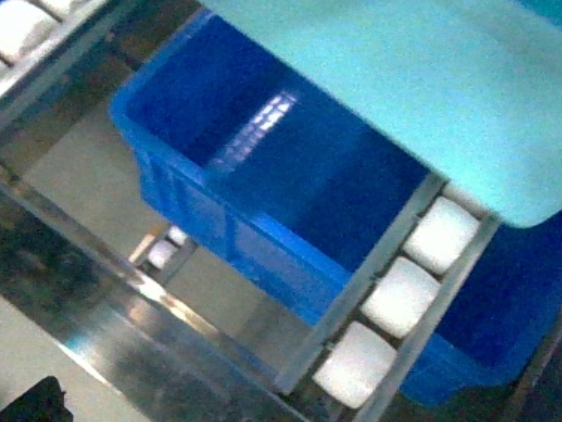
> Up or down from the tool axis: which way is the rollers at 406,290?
Down
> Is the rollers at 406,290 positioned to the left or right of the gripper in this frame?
Right
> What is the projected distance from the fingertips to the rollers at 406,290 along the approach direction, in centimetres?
14.0 centimetres
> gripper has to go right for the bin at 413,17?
Yes
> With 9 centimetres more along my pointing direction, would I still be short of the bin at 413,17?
Yes
